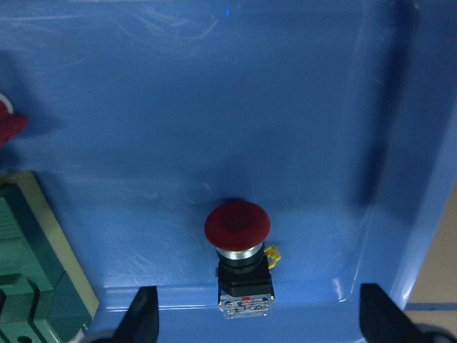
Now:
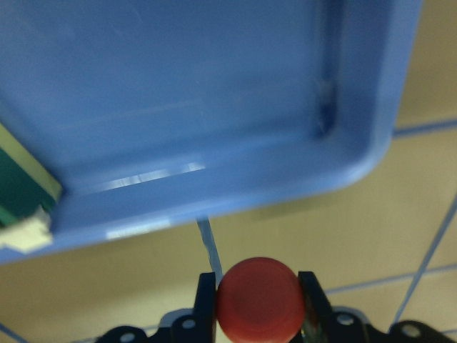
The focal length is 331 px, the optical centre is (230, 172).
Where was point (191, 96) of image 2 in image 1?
hidden
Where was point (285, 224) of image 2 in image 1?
out of view
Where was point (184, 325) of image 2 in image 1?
on the gripper
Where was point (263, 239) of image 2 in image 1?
out of view
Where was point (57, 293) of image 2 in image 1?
out of view
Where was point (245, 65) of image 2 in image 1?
[286, 257]
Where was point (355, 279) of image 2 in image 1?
out of view
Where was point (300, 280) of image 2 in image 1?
on the gripper
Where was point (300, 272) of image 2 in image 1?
on the gripper
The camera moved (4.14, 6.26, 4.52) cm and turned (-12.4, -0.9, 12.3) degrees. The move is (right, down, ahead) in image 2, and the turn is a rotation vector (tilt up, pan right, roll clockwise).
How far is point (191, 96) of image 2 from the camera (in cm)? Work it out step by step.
In image 1: hidden, so can't triangulate
Estimated depth ≈ 20.5 cm
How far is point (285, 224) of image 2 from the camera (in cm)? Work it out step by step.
In image 1: out of view, so can't triangulate
Estimated depth ≈ 31.1 cm
